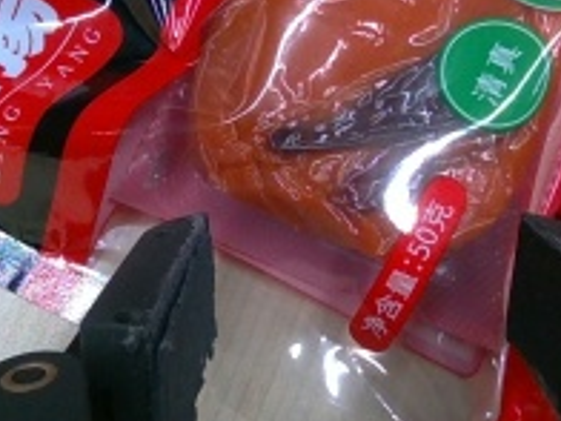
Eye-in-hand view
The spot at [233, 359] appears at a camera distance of 110 mm.
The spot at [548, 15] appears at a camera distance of 99 mm.
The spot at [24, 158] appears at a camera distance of 104 mm.
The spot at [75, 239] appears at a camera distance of 107 mm.
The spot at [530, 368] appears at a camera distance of 84 mm.
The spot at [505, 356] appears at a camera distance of 105 mm.
